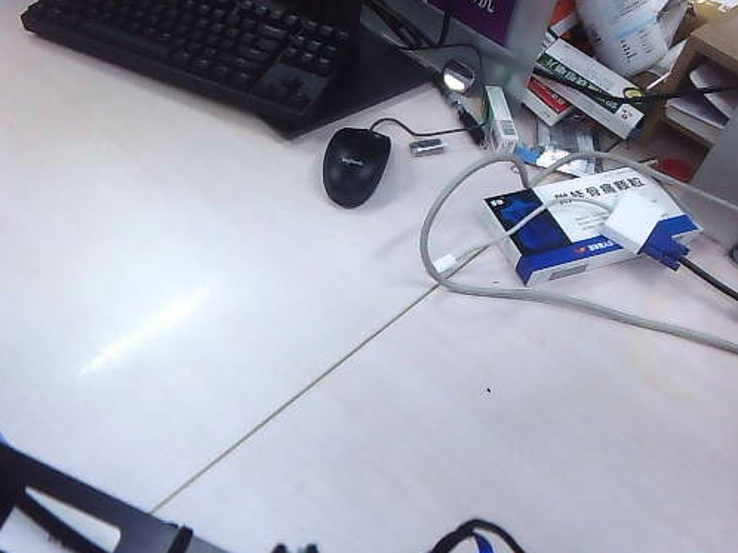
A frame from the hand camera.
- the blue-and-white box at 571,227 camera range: 0.64 m
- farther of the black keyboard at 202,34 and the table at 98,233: the black keyboard
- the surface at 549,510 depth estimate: 0.48 m
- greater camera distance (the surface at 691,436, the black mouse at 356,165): the black mouse at 356,165
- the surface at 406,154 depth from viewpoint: 0.72 m
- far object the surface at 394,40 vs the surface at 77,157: the surface at 394,40
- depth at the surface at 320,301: 0.58 m
